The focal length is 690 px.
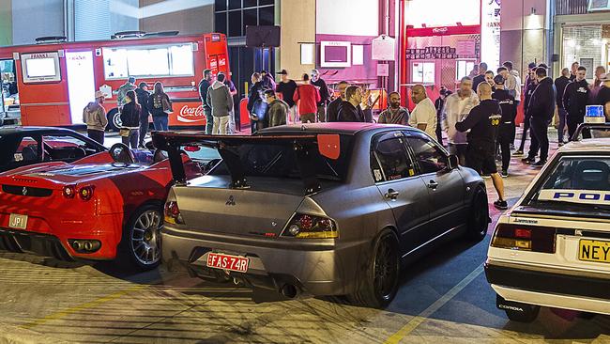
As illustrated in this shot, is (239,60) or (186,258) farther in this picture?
(239,60)

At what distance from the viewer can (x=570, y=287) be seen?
443 cm

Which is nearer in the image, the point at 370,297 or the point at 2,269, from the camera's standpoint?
the point at 370,297

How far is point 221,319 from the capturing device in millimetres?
5398

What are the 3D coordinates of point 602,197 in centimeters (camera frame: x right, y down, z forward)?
(208, 18, 483)

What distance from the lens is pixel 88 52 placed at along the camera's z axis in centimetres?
2211

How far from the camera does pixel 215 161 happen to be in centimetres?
819

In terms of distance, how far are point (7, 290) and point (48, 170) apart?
1.43m

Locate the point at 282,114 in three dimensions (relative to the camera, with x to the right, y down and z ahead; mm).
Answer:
(-429, -1076, 12852)

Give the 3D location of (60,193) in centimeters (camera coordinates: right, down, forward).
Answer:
(-223, 19, 630)

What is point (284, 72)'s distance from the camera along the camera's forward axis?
16.7m

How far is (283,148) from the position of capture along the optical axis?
19.7ft

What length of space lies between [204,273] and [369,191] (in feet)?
4.79

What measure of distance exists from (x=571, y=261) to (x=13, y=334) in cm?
399

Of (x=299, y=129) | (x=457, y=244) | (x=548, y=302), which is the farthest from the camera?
(x=457, y=244)

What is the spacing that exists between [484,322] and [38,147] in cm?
579

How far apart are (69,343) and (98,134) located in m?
9.60

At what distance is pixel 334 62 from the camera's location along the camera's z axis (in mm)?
23078

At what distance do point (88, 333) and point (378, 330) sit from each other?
2.17 m

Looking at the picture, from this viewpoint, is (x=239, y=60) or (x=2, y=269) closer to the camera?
(x=2, y=269)

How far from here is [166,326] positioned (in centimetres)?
525

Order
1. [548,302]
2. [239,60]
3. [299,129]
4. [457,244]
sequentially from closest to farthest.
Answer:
[548,302], [299,129], [457,244], [239,60]

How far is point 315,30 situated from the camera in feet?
75.0
